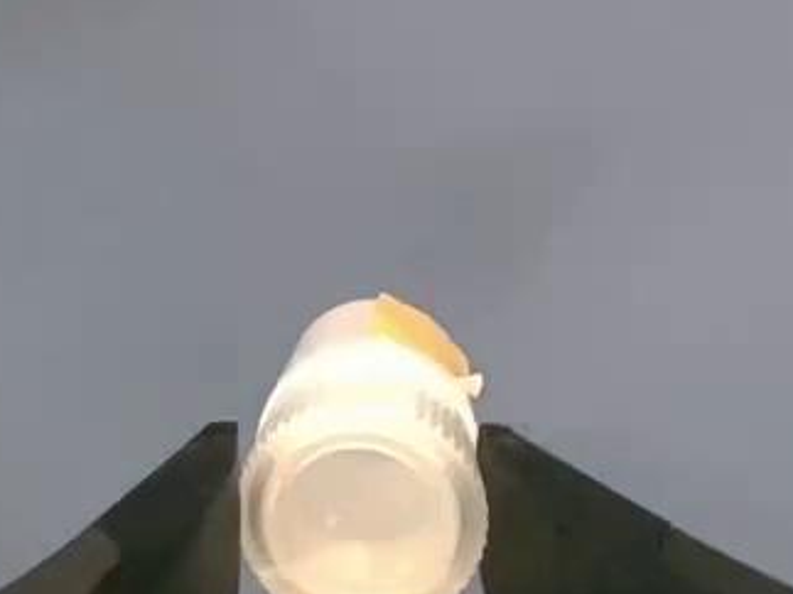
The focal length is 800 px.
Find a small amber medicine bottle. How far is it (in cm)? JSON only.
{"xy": [367, 484], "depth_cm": 8.9}
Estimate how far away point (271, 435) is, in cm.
9.3
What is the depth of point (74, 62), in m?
0.182
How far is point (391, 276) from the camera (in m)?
0.200
